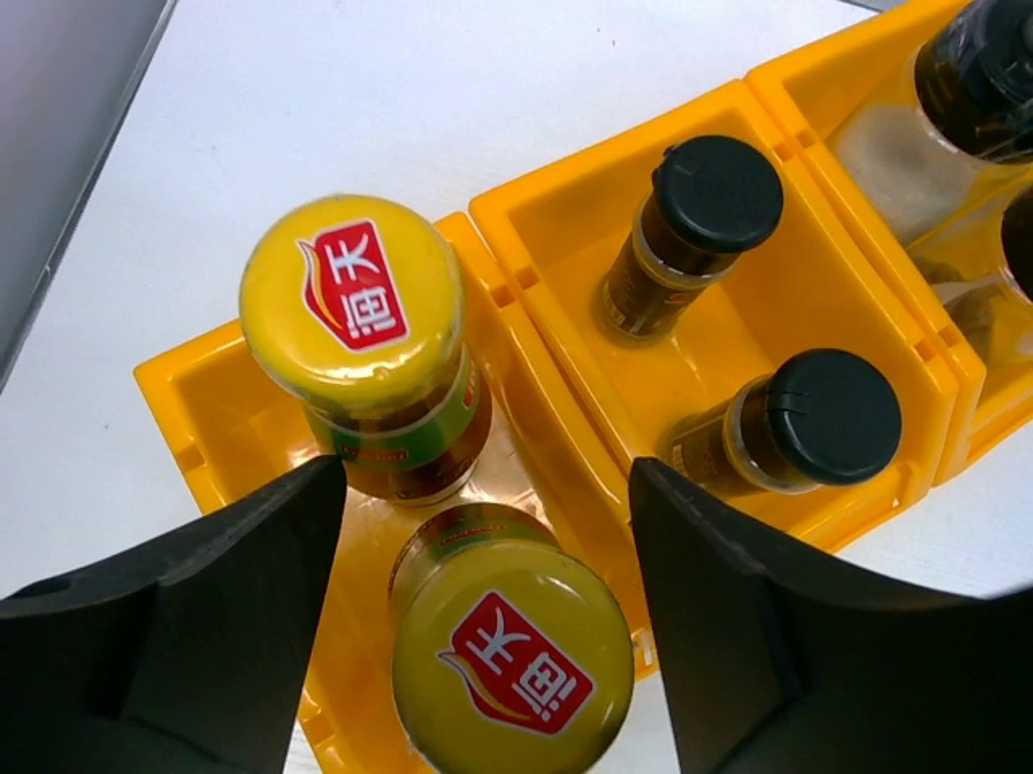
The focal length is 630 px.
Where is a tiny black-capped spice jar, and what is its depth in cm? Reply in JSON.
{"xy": [712, 208], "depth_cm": 19.4}
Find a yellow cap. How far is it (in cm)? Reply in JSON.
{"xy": [352, 282], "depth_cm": 8.9}
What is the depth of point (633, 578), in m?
0.21
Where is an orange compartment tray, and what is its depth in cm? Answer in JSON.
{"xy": [804, 291], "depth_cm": 25.2}
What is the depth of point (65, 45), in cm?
29.0
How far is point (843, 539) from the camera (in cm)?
24.2
